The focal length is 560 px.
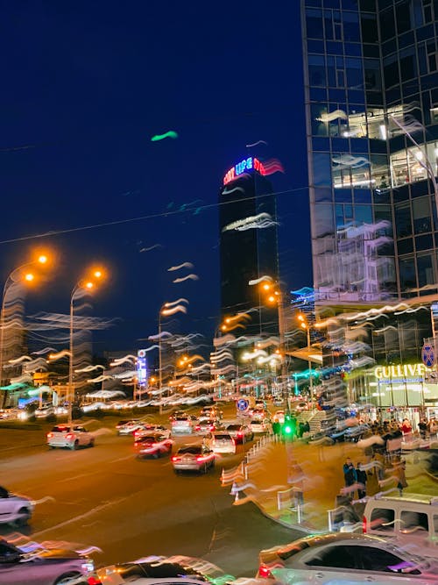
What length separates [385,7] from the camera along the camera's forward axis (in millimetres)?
37219

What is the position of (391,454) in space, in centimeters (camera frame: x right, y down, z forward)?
(764, 719, 2473)

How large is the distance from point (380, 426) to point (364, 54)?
24.2 m

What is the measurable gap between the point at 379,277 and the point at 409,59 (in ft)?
46.6

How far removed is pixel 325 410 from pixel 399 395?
32.1 ft

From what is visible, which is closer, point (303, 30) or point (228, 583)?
point (228, 583)

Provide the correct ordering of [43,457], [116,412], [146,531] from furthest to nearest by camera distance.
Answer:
1. [116,412]
2. [43,457]
3. [146,531]

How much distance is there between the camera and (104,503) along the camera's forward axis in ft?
53.8

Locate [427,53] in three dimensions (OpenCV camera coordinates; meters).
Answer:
(13.10, -14.94, 34.94)

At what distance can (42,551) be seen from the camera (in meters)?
8.45

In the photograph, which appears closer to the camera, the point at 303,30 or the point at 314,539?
the point at 314,539

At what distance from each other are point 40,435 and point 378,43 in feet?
118

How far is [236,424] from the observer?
118 feet

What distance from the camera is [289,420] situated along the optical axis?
79.7 feet

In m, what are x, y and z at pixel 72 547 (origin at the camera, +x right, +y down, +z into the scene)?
(-2.98, 5.18, 11.32)

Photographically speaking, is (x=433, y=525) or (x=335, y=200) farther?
(x=335, y=200)

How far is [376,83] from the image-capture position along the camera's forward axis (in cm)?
3706

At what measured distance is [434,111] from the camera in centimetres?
3450

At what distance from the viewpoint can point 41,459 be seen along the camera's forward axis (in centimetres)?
2752

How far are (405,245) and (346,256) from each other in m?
3.79

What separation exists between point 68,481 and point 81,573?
13.5 meters

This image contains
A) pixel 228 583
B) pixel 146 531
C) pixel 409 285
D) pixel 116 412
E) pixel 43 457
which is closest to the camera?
pixel 228 583

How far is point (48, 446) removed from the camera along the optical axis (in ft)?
110
